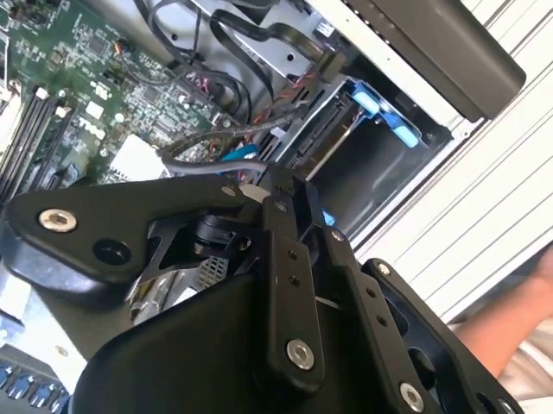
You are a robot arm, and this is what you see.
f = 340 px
In this image, the depth of point column 475, row 175 is roughly 38cm.
The depth of point column 269, row 98 is 33cm.
The distance separating point column 205, row 351 and point column 330, row 259 is roughly 6cm.
From point column 269, row 98 to point column 530, row 94 it is 27cm.
Taking point column 205, row 351 as the reference, point column 330, row 259 is farther away by 4cm.
The distance from the camera to point column 215, row 331 comes out to 7cm.
The 3D distance between point column 475, row 175 and point column 215, row 331 comes to 40cm.
